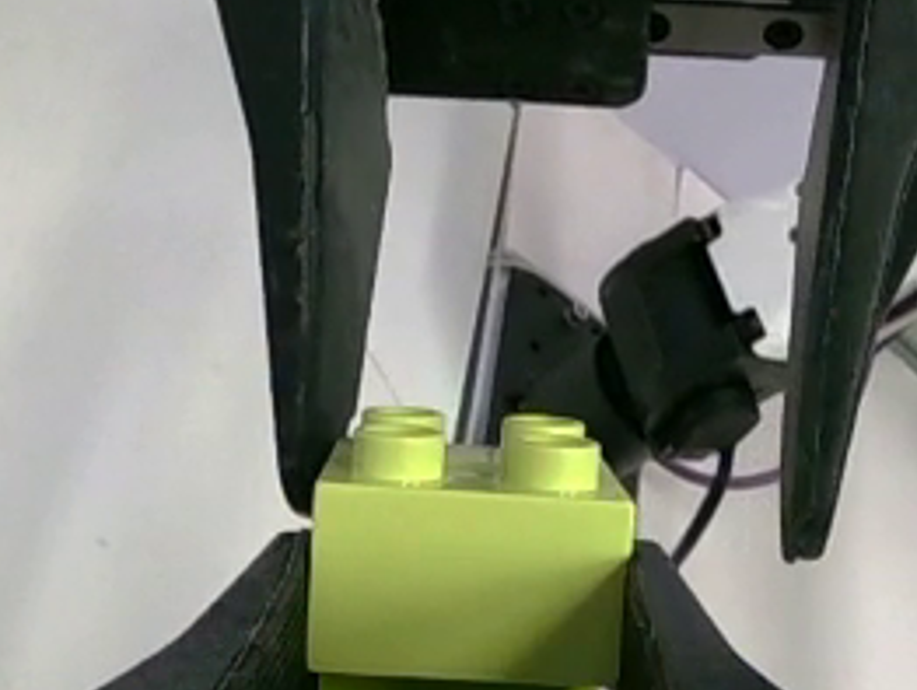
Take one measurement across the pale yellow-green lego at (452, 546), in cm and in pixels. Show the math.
True size ≈ 3.1 cm
Opposite edges: (312, 539), (627, 555)
Size in pixels = sqrt((627 - 312)^2 + (555 - 539)^2) = 315 px
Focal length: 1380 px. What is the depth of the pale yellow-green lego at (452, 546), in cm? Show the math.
Depth = focal length * true size / size in pixels = 1380 * 3.1 / 315 = 13.6 cm
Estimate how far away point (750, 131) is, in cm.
87.7
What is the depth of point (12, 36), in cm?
56.4
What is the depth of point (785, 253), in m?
0.545
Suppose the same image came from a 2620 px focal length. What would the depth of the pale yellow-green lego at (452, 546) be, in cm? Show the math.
Depth = focal length * true size / size in pixels = 2620 * 3.1 / 315 = 25.8 cm
